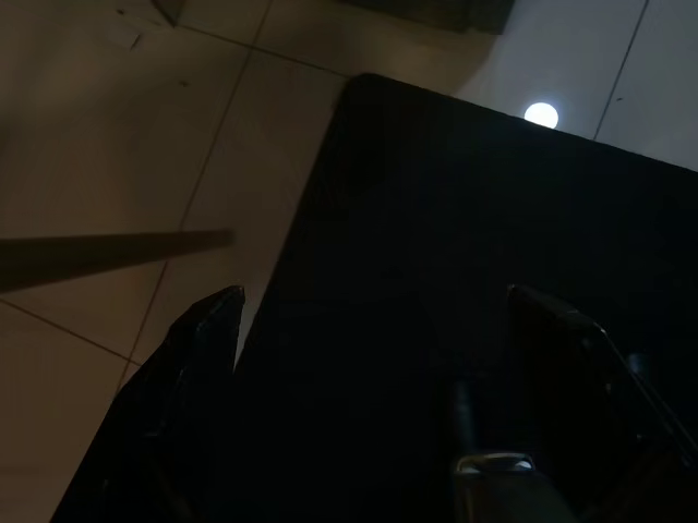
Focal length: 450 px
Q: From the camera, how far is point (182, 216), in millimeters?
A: Roughly 729 mm.
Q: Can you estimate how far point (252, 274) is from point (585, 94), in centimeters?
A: Roughly 54.5 cm.
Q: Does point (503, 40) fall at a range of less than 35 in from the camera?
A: Yes.
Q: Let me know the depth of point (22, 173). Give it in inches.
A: Roughly 32.2 in.
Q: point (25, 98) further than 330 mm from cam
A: Yes.
